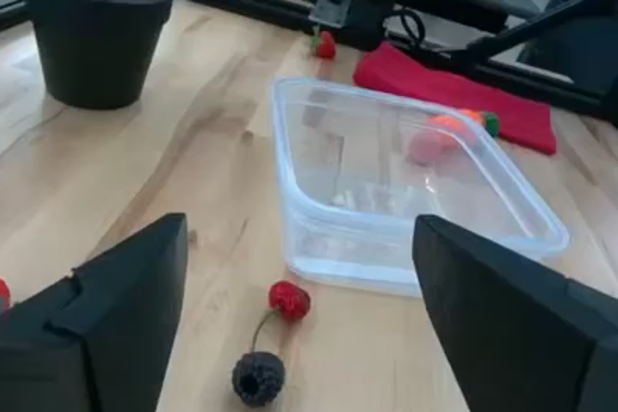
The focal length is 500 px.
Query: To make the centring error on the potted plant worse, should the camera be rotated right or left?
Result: Right
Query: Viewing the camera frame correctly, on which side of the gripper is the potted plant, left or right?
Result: Left
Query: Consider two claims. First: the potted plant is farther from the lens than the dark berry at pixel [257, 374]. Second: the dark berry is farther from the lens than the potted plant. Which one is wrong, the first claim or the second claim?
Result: The second claim
